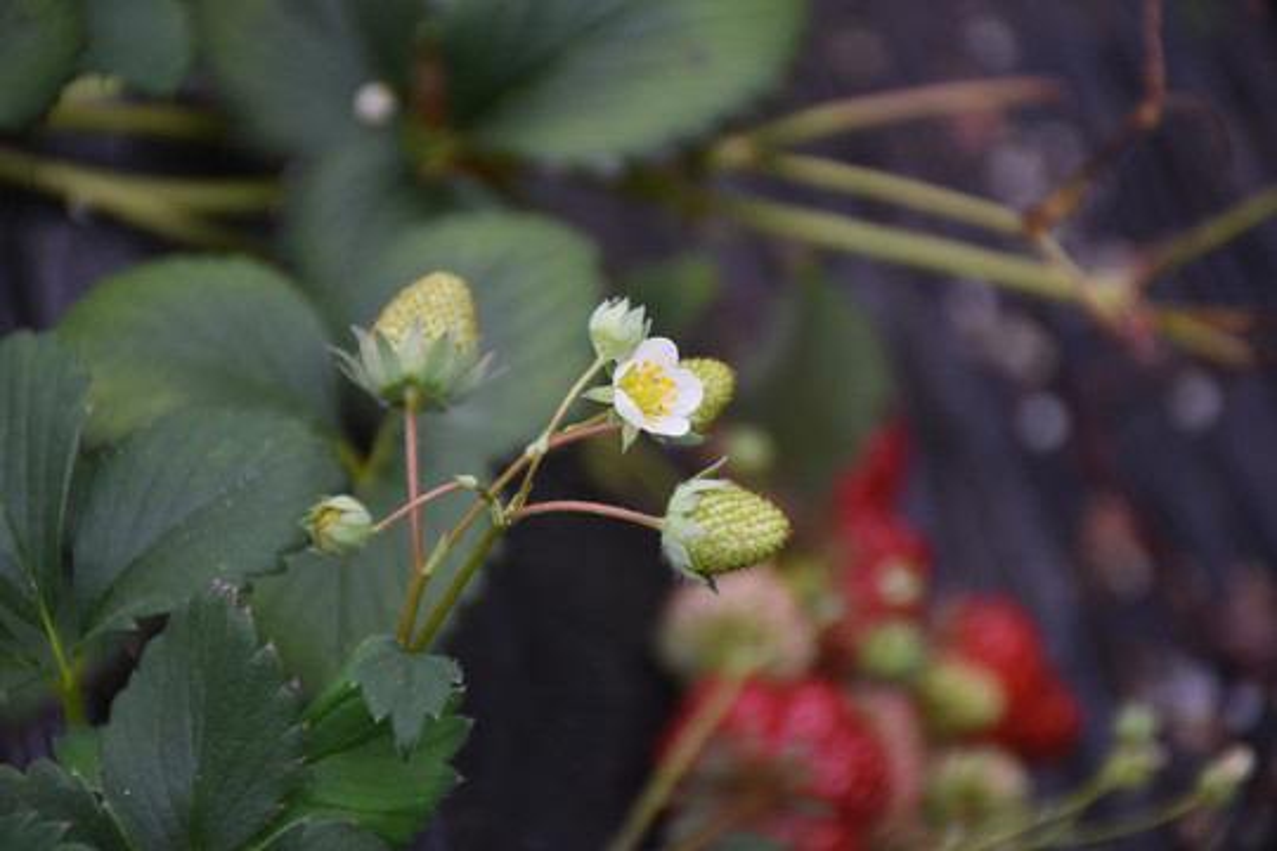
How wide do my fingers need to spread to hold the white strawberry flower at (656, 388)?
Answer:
Maybe 1.7 centimetres.
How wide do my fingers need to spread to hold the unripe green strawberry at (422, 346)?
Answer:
Maybe 2.0 centimetres.
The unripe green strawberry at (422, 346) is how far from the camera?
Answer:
The depth is 32.2 centimetres.
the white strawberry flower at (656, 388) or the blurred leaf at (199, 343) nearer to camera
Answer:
Should be the white strawberry flower.
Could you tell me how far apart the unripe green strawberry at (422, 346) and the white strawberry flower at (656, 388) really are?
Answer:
Somewhere around 4.1 centimetres.
